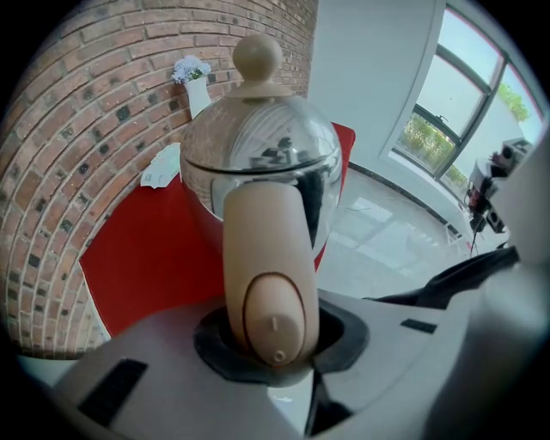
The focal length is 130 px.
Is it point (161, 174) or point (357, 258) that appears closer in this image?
point (161, 174)

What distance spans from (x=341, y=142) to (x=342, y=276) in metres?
0.967

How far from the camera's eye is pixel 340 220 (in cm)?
119.8

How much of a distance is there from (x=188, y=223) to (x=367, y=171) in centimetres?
203.4

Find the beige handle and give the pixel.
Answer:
(264, 257)

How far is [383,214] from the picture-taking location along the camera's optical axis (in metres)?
1.253

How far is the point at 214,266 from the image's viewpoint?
0.210 m

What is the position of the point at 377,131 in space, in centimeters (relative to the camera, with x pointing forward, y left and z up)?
(106.7, -116.4, 101.6)

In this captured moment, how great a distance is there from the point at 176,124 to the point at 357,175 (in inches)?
75.99

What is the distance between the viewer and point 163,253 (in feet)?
0.701

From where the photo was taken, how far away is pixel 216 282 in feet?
0.646

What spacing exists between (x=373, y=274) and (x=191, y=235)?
4.388 ft

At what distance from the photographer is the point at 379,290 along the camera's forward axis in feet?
2.857

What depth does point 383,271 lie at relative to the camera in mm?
944

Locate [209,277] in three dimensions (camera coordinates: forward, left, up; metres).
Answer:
(0.200, 0.114, -0.099)

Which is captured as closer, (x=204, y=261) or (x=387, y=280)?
(x=204, y=261)

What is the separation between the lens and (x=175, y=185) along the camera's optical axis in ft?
1.026
